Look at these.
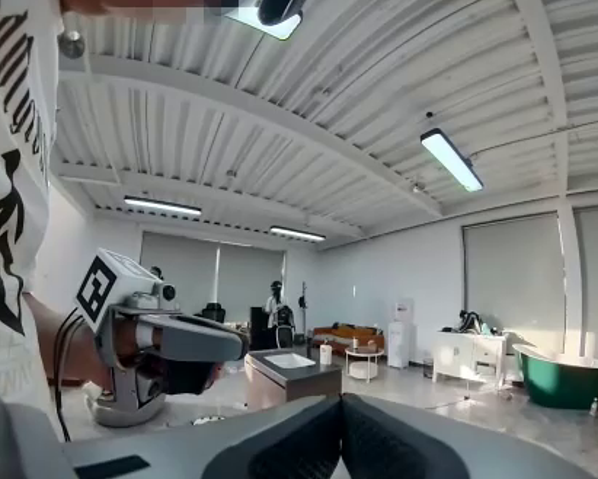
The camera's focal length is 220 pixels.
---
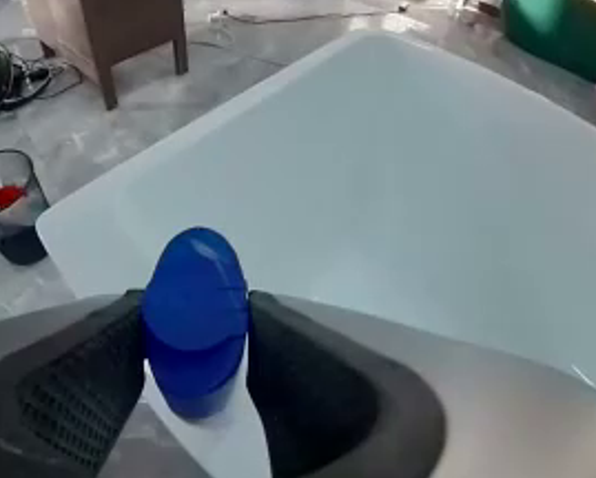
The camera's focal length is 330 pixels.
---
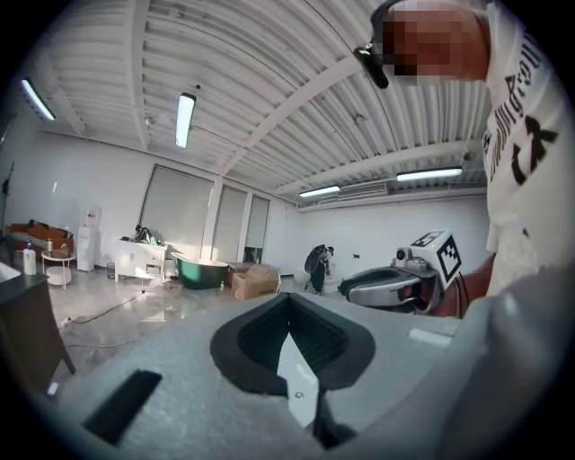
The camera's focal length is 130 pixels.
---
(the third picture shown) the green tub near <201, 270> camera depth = 2.47 m
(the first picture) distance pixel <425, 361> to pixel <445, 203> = 2.83 m
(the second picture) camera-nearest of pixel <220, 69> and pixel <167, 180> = pixel <167, 180>
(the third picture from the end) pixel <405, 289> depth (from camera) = 3.99 m
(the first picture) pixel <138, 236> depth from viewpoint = 4.71 m
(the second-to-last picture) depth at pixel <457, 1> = 2.40 m
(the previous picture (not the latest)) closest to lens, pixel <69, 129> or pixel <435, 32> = pixel <69, 129>
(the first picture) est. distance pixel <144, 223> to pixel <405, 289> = 5.85 m
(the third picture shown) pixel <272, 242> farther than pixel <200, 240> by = 1.45 m
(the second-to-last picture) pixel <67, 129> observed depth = 1.10 m
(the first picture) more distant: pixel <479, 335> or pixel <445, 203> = pixel <445, 203>
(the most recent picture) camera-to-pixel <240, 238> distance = 3.91 m
